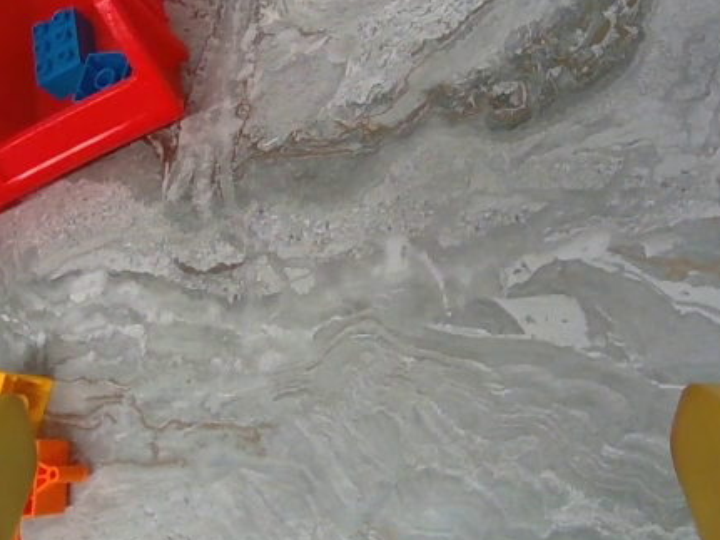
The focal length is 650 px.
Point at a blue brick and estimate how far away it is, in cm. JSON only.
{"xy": [64, 40], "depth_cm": 38.9}
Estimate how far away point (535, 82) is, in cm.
29.5
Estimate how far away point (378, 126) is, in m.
0.316
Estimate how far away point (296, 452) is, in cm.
27.2
